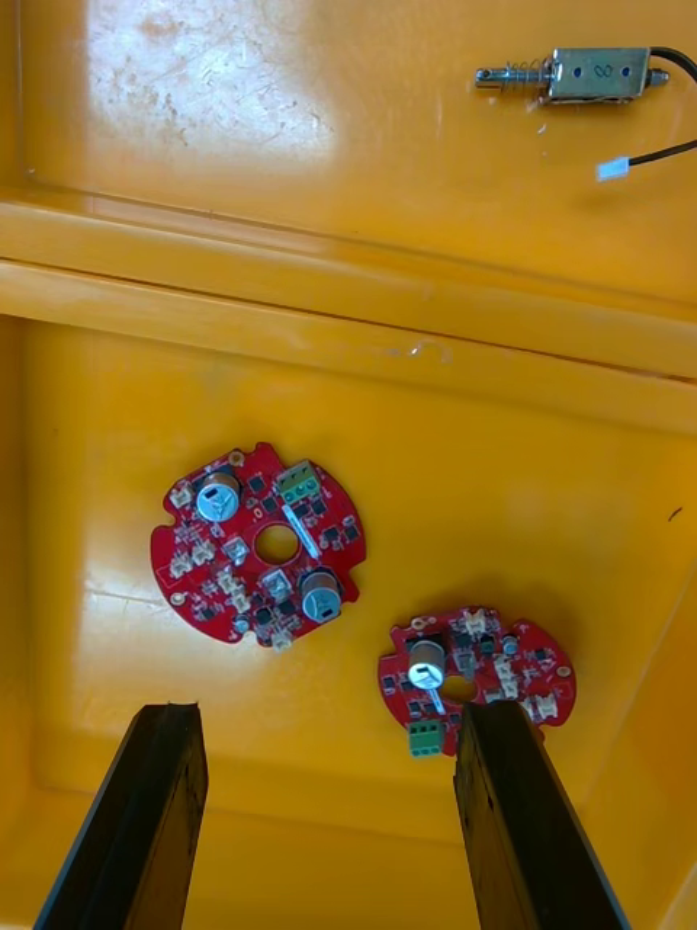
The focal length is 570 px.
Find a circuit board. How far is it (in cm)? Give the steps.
Position in the image: (211, 567)
Edge pixels: (170, 602), (346, 493)
Span in the image = sqrt((346 - 170)^2 + (602 - 493)^2) = 207 px
True span ≈ 9.2 cm
Depth = focal length * true span / span in the image = 570 * 9.2 / 207 = 25.3 cm
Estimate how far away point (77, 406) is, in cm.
23.8
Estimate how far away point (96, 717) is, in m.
0.298
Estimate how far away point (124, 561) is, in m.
0.264
